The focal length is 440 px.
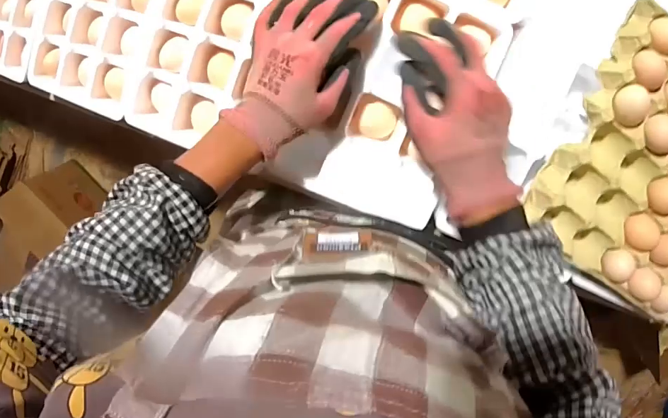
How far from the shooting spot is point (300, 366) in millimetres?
171

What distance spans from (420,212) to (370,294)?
222mm

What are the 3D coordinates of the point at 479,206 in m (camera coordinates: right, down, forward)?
(0.112, -0.002, 0.323)

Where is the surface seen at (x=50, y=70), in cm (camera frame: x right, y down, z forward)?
(-36.6, -17.5, 44.8)

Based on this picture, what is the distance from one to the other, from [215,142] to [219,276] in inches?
5.90

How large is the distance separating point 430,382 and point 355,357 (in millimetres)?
38

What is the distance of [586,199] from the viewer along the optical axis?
393mm

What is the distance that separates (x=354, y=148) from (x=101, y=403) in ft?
1.116

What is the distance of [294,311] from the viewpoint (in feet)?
0.661

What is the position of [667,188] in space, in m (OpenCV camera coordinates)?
(0.354, -0.023, 0.361)

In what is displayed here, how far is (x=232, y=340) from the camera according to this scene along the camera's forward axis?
18.2cm

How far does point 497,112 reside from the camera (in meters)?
0.316

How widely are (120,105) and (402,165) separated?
32.7 cm

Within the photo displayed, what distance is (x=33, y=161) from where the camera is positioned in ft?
4.440

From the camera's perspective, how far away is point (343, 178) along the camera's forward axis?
44.5 centimetres

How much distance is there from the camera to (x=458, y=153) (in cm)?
31.9

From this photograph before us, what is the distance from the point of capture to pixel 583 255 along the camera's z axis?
421mm
